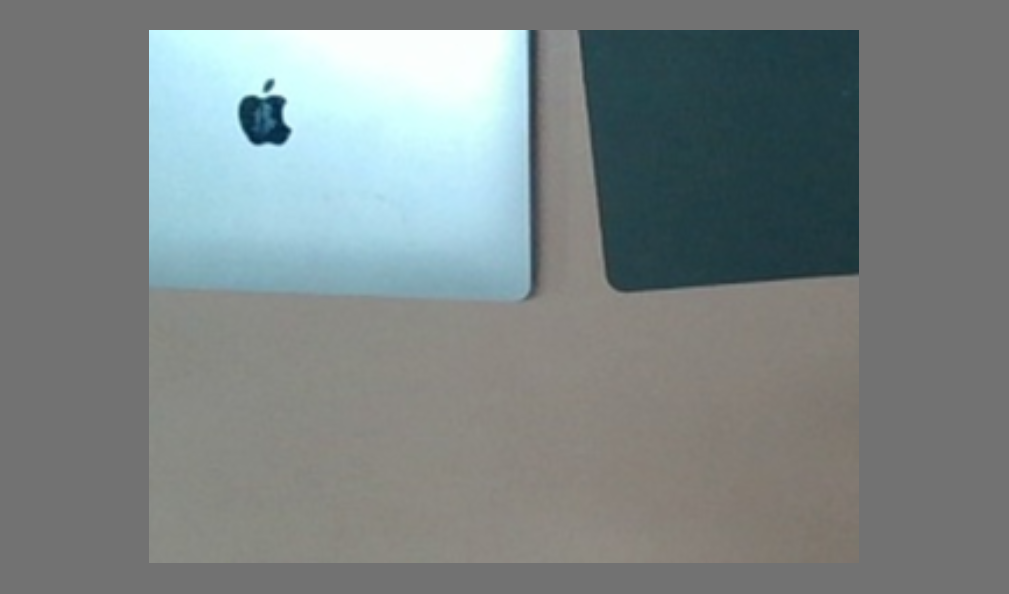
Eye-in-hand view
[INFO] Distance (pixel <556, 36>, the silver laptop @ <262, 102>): 6.7 in.
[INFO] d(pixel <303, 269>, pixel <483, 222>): 4.4 in.
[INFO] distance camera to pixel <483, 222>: 24.3 in.
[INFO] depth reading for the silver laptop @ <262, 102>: 25.0 in.
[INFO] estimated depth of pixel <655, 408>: 24.6 in.
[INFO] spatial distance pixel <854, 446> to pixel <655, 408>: 4.8 in.
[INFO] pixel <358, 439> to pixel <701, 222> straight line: 9.8 in.
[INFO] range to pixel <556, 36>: 23.4 in.
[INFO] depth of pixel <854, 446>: 23.7 in.
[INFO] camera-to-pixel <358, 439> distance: 26.6 in.
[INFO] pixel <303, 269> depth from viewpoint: 25.7 in.
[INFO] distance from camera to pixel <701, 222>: 23.5 in.
